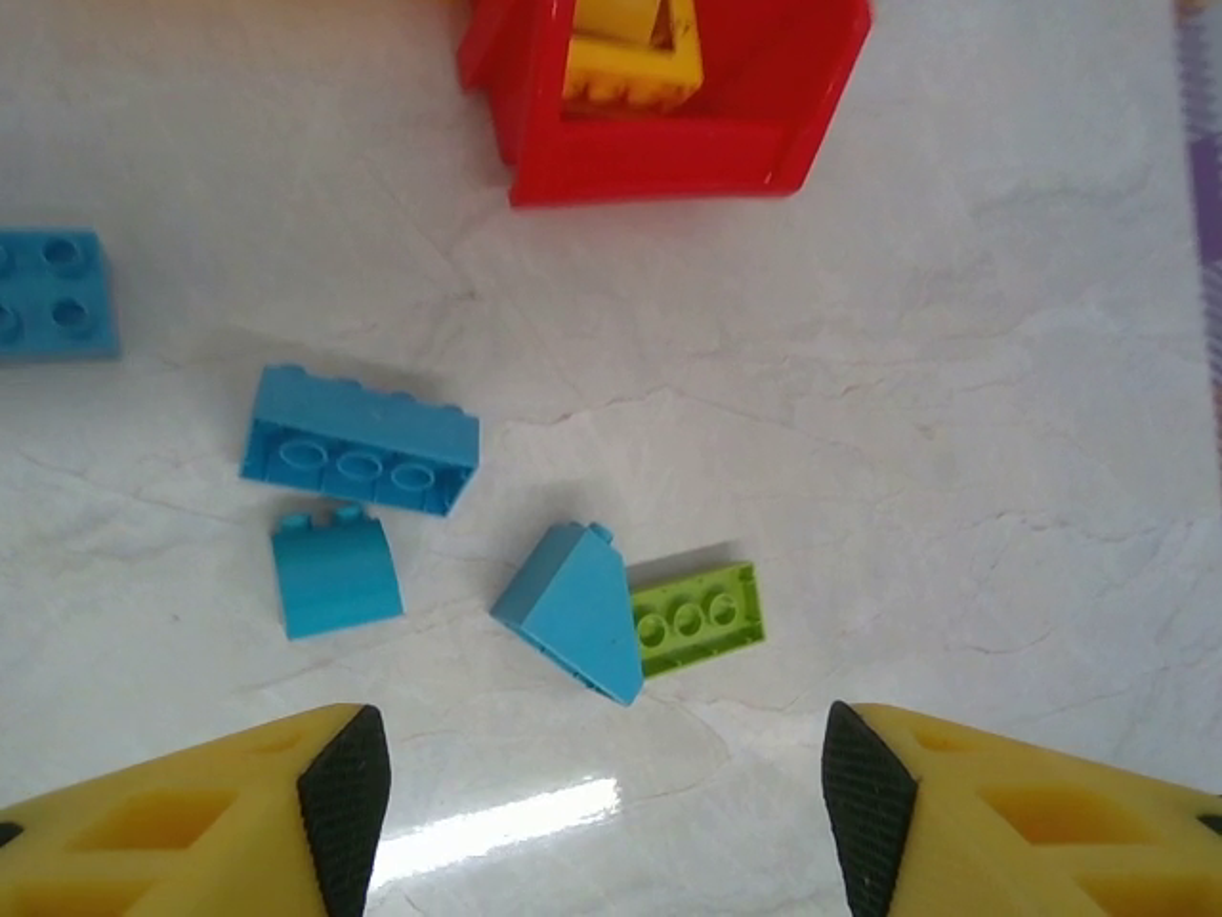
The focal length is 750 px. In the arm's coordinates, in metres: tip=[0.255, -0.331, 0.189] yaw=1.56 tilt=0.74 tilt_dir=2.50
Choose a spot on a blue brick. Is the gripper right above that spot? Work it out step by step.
Blue brick: pixel (333, 438)
Where the gripper would land: (356, 629)
Error right in the picture ≈ -0.015 m
Error up in the picture ≈ 0.055 m
Picture right, in the arm's axes = (cos(yaw), sin(yaw)) = (cos(1.56), sin(1.56)) = (0.011, 1.000)
Picture up, in the arm's axes = (-sin(yaw), cos(yaw)) = (-1.000, 0.011)
Move = error right × picture right + error up × picture up = -0.015 × (0.011, 1.000) + 0.055 × (-1.000, 0.011) = (-0.055, -0.014) m
Target = tip + move = (0.255, -0.331) + (-0.055, -0.014) = (0.200, -0.345) m
Distance to move = √((-0.055)² + (-0.014)²) = 0.057 m
Lined up (within 0.02 m)? 0.057 ≥ 0.02, so no
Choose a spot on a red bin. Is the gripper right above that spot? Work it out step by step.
Red bin: pixel (749, 132)
Where the gripper would land: (356, 629)
Error right in the picture ≈ 0.116 m
Error up in the picture ≈ 0.169 m
Picture right, in the arm's axes = (cos(yaw), sin(yaw)) = (cos(1.56), sin(1.56)) = (0.011, 1.000)
Picture up, in the arm's axes = (-sin(yaw), cos(yaw)) = (-1.000, 0.011)
Move = error right × picture right + error up × picture up = 0.116 × (0.011, 1.000) + 0.169 × (-1.000, 0.011) = (-0.168, 0.118) m
Target = tip + move = (0.255, -0.331) + (-0.168, 0.118) = (0.087, -0.213) m
Distance to move = √((-0.168)² + 0.118²) = 0.205 m
Lined up (within 0.02 m)? 0.205 ≥ 0.02, so no
